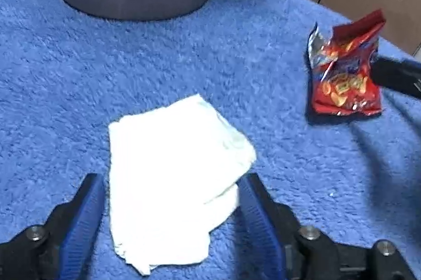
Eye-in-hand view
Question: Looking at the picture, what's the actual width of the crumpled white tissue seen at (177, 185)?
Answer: 0.066 metres.

